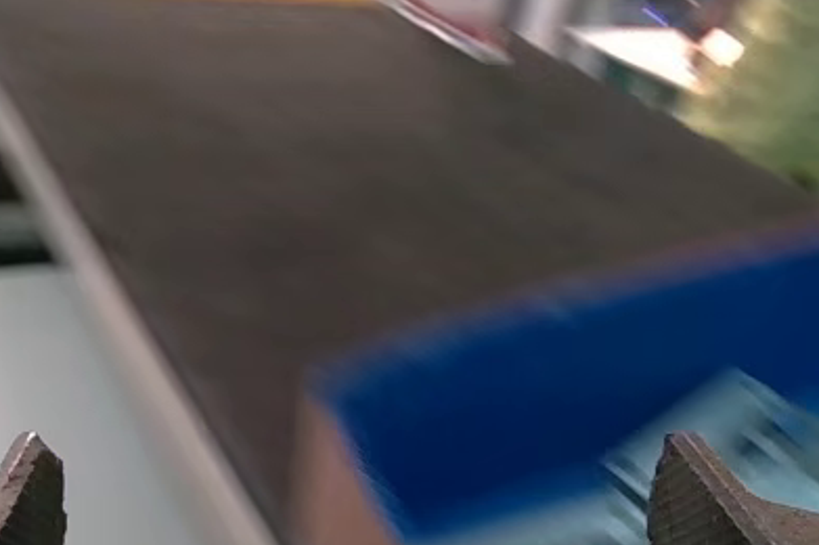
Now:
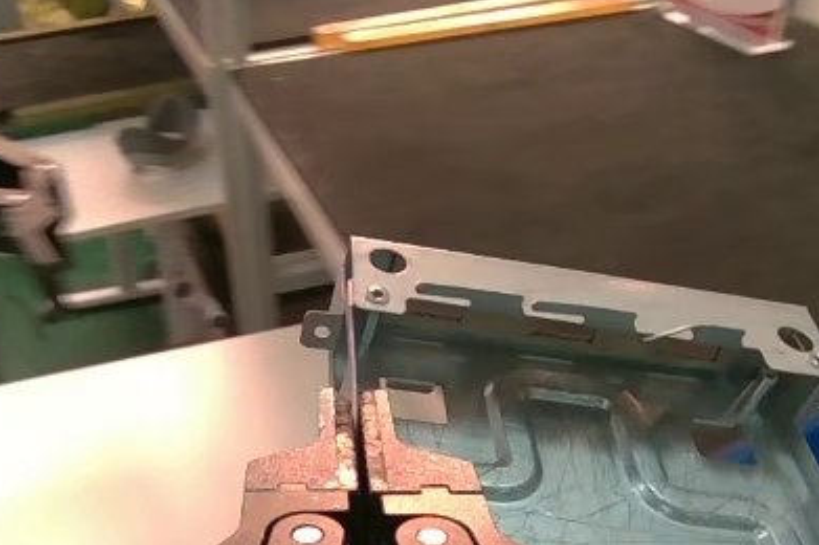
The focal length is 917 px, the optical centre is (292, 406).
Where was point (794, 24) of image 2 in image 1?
[512, 39]
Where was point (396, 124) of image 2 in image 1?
[120, 62]
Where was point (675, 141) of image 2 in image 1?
[395, 114]
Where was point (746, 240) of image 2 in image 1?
[454, 205]
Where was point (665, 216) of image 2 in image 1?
[380, 176]
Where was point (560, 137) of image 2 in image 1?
[286, 96]
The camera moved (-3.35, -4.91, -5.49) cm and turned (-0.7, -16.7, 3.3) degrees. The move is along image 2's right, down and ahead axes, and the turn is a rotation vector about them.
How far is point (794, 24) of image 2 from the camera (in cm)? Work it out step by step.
Same point in image 1: (512, 39)
Lens distortion: small
With the camera's turn undone = (512, 39) rotated by (0.7, 16.7, -3.3) degrees = (801, -42)
Disparity in y = -42 - 24 = -66 px
Pixels from centre = -42 - 406 = -448 px
Depth = (focal length * move down - pixels from centre * move ahead) / disparity = (917 * (-4.91) - (-448) * (-5.49)) / (-66) = (-4502.47 - 2459.52) / (-66) = -6961.99 / (-66) = 105.5 cm
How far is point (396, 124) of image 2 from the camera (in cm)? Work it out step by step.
Same point in image 1: (120, 62)
Lens distortion: small
With the camera's turn undone = (120, 62) rotated by (0.7, 16.7, -3.3) degrees = (370, 57)
Disparity in y = 57 - 124 = -67 px
Pixels from centre = 57 - 406 = -349 px
Depth = (focal length * move down - pixels from centre * move ahead) / disparity = (917 * (-4.91) - (-349) * (-5.49)) / (-67) = (-4502.47 - 1916.01) / (-67) = -6418.48 / (-67) = 95.8 cm
